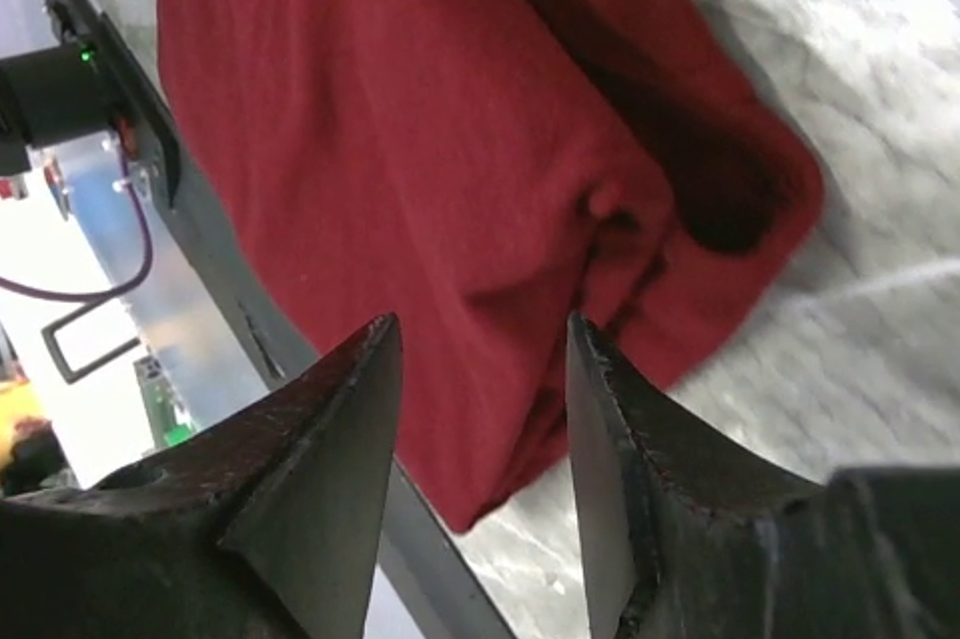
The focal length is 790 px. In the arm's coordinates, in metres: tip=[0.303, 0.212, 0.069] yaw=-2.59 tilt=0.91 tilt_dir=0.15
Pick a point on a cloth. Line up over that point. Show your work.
Cloth: pixel (467, 131)
Spot straight below the gripper: (584, 282)
Gap right in the image ~ -0.024 m
Gap up in the image ~ 0.029 m
Image right, in the arm's axes = (cos(yaw), sin(yaw)) = (cos(-2.59), sin(-2.59)) = (-0.852, -0.524)
Image up, in the arm's axes = (-sin(yaw), cos(yaw)) = (0.524, -0.852)
Move = gap right * image right + gap up * image up = -0.024 * (-0.852, -0.524) + 0.029 * (0.524, -0.852) = (0.036, -0.012) m
New position = tip + move = (0.303, 0.212) + (0.036, -0.012) = (0.339, 0.200) m
Distance to move = sqrt(0.036**2 + (-0.012)**2) = 0.038 m
Lined up to begin with (within 0.02 m)? 0.038 >= 0.02, so no
